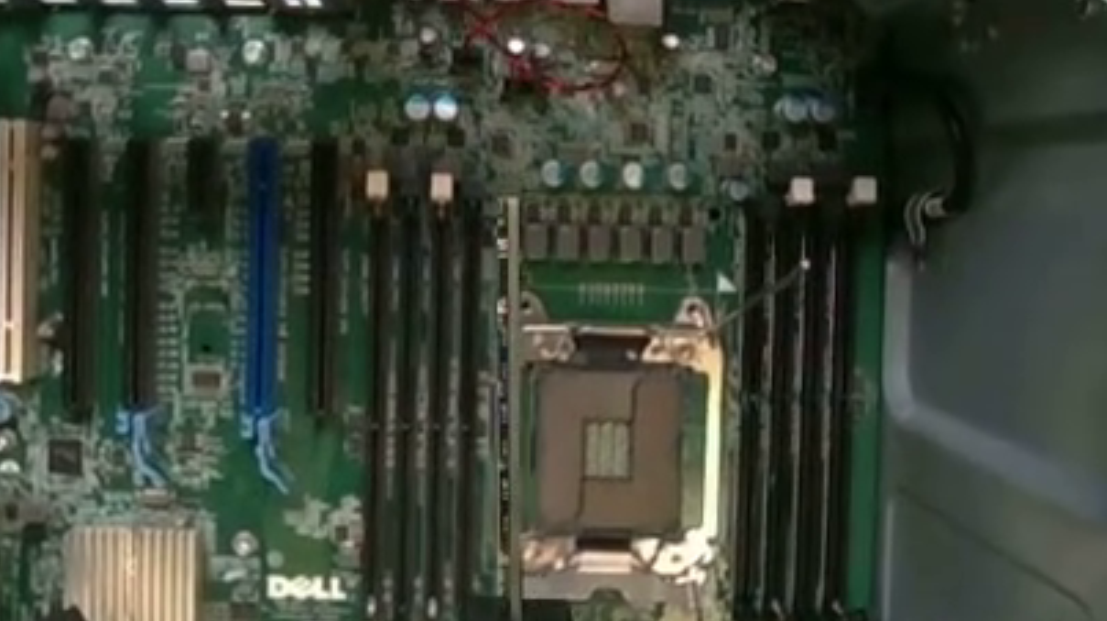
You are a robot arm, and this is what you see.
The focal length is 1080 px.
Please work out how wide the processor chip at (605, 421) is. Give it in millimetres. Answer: about 48 millimetres
